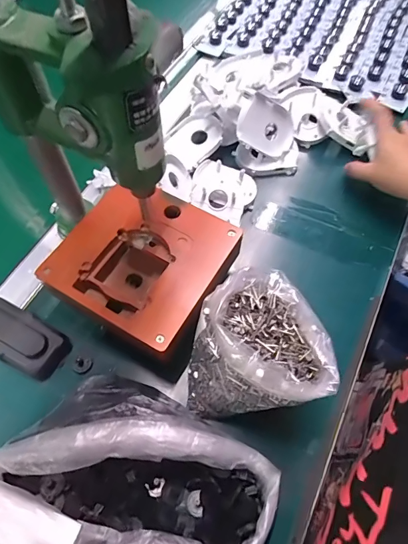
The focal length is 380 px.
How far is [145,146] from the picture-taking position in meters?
0.26

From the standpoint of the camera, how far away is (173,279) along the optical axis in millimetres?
368

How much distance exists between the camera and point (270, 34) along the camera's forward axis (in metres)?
0.62

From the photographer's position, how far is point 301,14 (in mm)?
660

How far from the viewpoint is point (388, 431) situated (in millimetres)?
253

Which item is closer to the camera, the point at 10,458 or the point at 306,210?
the point at 10,458

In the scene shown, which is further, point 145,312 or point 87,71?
point 145,312

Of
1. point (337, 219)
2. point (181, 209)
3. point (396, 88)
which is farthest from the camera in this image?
point (396, 88)

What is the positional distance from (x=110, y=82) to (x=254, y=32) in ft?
1.74

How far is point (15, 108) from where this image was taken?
0.936 feet

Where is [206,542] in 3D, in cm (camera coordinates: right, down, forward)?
(0.2, 22.1, 30.9)

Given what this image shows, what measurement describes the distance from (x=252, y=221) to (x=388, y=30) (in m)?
0.45

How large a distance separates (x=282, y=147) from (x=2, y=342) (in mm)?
414

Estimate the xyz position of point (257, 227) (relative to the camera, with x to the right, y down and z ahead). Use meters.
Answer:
(0.067, -0.056, 0.474)

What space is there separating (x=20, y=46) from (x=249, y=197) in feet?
1.00

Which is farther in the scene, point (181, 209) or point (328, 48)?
point (328, 48)

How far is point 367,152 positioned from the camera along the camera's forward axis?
1.576ft

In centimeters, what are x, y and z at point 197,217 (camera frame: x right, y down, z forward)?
(-0.7, -5.7, 39.5)

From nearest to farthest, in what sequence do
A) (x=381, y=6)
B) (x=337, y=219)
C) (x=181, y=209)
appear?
(x=181, y=209) < (x=337, y=219) < (x=381, y=6)

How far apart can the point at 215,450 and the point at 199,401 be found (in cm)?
5.2

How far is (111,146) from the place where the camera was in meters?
0.25

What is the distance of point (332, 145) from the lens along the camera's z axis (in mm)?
519

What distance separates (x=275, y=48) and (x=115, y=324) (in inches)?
21.46
